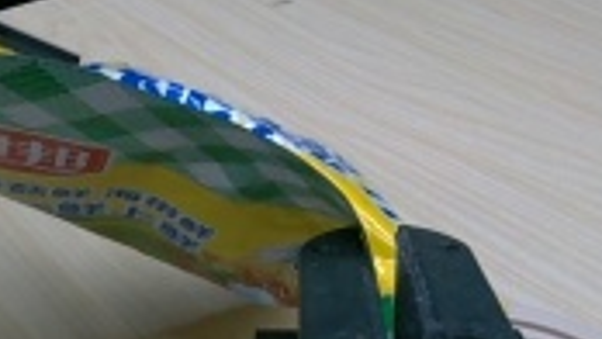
Range to the point at (531, 278), in cm? 30.5cm
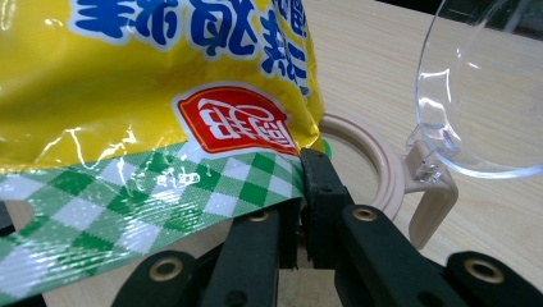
Range to the point at (179, 225), in cm? 6.2cm
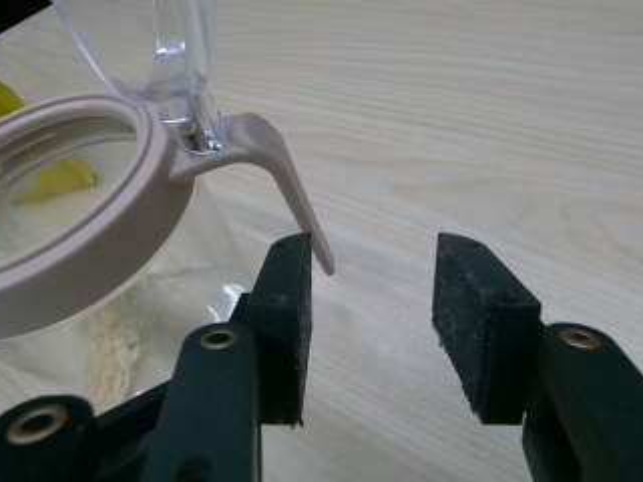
Range to the point at (501, 37), in cm? 28.2cm
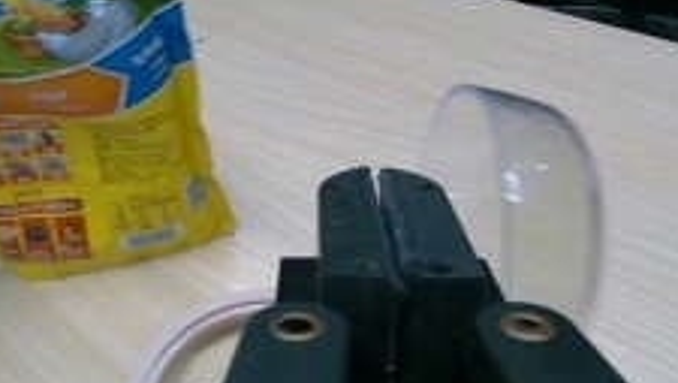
Range to the lid located at (510, 194), in cm? 13.2cm
